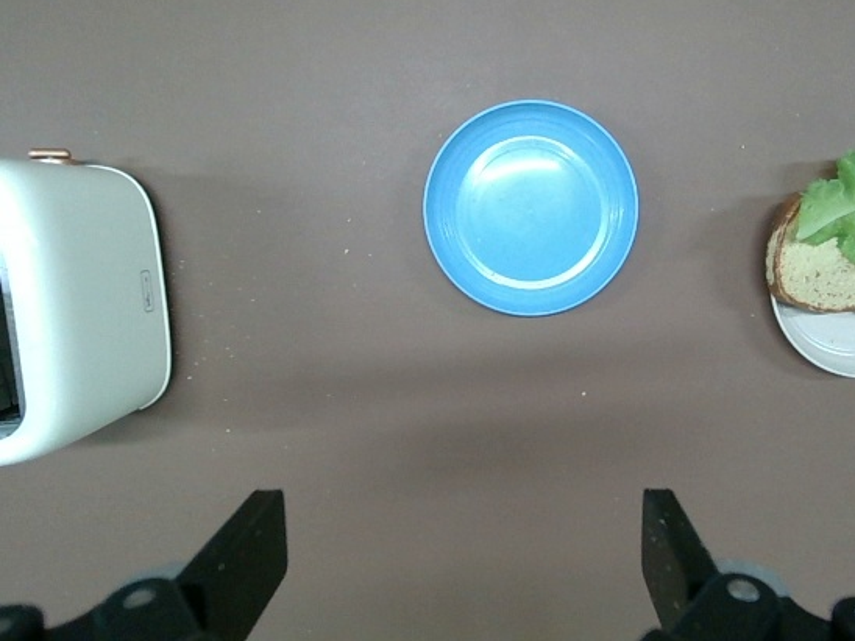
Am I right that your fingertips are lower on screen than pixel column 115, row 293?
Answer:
Yes.
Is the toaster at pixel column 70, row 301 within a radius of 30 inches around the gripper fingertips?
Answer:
Yes.
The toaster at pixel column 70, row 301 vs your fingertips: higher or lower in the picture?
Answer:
Higher.
